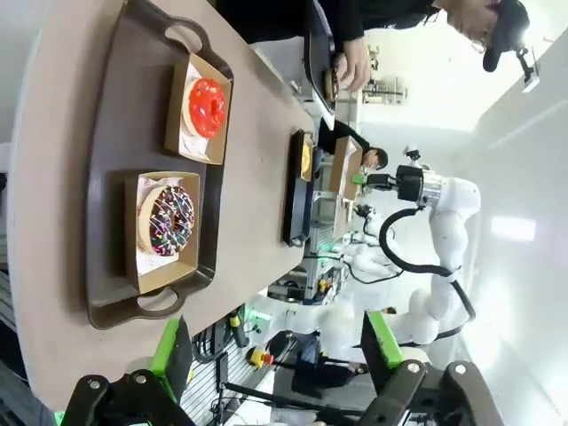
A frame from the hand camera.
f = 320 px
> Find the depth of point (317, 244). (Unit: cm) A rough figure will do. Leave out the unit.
288
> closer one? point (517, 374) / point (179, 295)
point (179, 295)
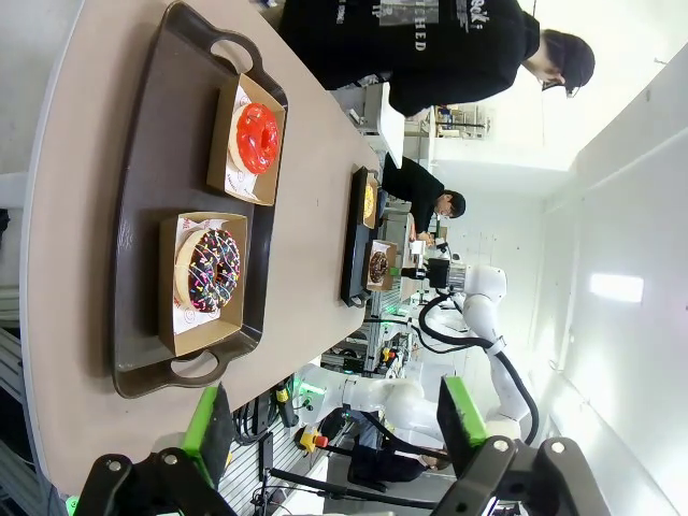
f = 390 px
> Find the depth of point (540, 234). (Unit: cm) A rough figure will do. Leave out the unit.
456
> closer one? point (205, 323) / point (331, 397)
point (205, 323)
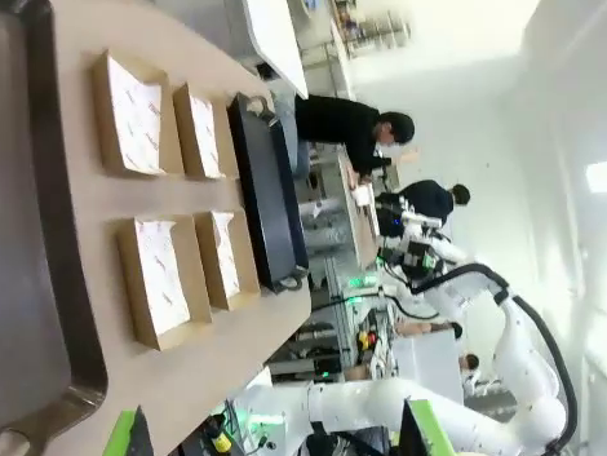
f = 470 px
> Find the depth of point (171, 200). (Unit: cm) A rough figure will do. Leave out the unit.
59
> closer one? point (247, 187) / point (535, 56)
point (247, 187)
